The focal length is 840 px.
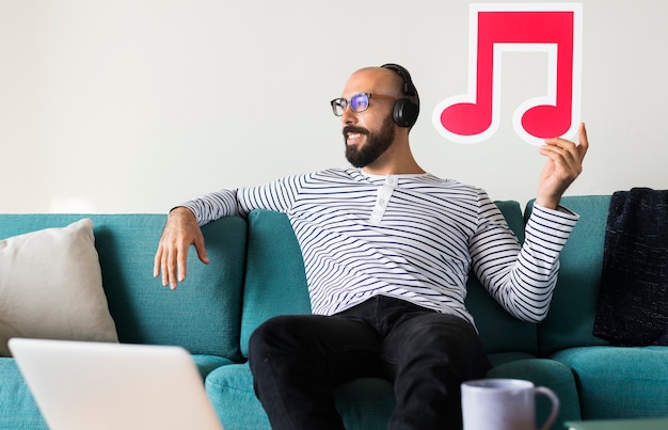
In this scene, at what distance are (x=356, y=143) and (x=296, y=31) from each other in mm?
873

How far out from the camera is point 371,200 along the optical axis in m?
2.26

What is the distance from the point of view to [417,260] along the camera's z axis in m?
2.13

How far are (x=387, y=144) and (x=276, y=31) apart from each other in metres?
0.93

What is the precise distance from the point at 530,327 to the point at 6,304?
141 cm

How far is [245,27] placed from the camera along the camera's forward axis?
10.1 feet

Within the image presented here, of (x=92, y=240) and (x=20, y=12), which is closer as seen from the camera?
(x=92, y=240)

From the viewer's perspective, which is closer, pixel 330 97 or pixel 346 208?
pixel 346 208

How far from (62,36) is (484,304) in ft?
6.21

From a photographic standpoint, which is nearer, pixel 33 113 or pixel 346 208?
pixel 346 208

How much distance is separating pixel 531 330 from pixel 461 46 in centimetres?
119

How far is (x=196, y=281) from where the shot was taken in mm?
2338

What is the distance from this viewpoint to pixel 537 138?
3035 millimetres

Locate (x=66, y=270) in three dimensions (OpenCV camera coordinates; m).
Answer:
(-0.72, 0.15, 2.27)

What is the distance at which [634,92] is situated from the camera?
303 cm

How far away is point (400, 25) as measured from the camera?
10.0 ft

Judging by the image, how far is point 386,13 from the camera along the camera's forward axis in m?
3.06

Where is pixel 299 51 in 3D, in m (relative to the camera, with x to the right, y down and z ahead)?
(-0.13, -0.60, 3.08)

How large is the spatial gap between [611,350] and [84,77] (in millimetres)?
2123

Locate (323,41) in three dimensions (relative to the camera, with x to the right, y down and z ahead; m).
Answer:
(-0.04, -0.63, 3.07)

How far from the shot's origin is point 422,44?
306 centimetres
